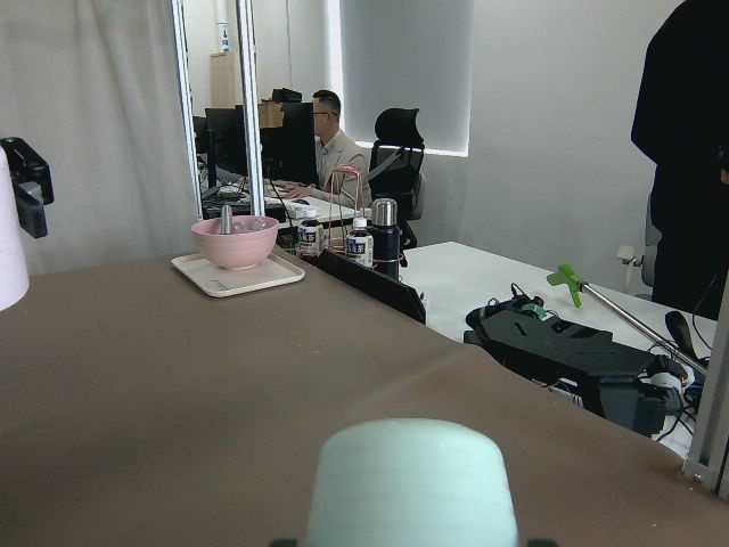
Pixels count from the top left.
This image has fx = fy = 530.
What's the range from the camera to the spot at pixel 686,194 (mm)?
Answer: 1108
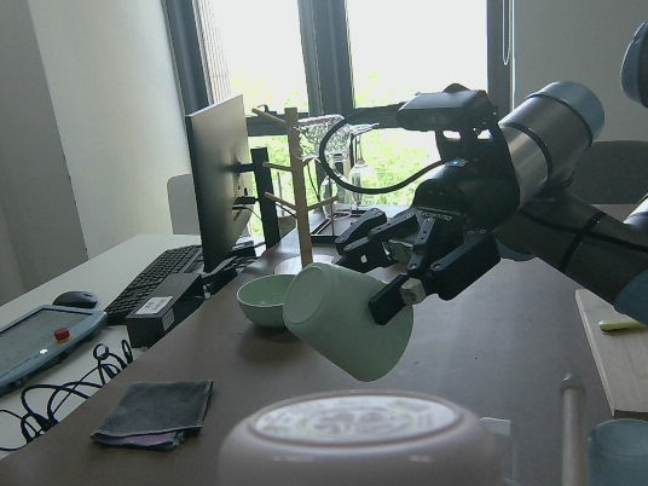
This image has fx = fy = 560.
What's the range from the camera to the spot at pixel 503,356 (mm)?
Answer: 795
